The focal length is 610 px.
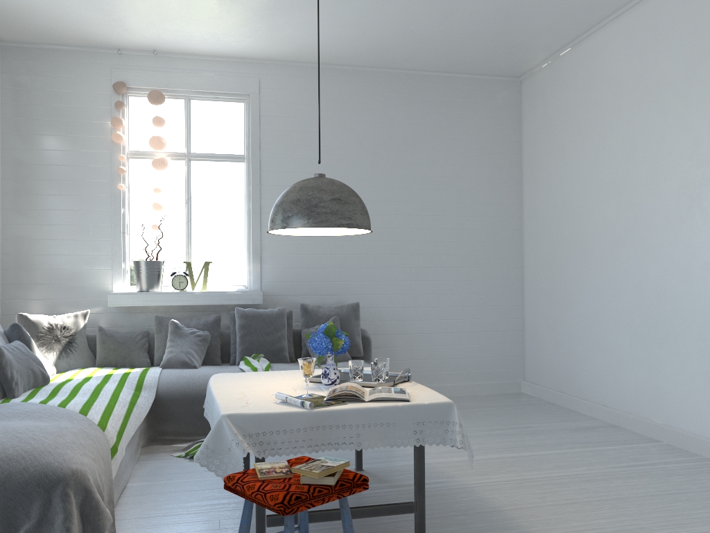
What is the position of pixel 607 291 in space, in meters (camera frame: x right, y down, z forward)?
(2.33, 0.13, 5.66)

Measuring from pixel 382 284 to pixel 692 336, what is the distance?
3162mm

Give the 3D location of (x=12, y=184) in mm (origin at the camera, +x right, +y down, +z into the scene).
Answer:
(-3351, -907, 6020)

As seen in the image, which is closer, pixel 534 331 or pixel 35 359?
pixel 35 359

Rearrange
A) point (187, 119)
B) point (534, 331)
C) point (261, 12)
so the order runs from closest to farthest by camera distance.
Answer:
point (261, 12) → point (187, 119) → point (534, 331)

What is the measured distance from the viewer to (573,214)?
6.19 meters

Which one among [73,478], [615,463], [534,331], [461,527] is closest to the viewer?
[73,478]

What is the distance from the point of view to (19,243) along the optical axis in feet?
19.8

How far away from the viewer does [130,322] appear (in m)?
6.25

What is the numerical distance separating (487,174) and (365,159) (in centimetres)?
146

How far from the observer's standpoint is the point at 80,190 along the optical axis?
20.2ft

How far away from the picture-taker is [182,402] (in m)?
5.02

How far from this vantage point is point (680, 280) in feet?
15.7

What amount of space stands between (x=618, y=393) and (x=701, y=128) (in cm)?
236

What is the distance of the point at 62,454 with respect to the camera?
9.72ft

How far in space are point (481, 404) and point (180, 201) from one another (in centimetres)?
382

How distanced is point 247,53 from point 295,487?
522cm

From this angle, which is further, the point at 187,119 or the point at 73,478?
the point at 187,119

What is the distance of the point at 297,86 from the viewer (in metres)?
6.65

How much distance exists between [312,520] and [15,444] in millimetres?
1480

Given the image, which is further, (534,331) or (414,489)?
(534,331)

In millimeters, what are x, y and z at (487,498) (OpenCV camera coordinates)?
(792, 1323, 3684)

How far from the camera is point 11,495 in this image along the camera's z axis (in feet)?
9.01
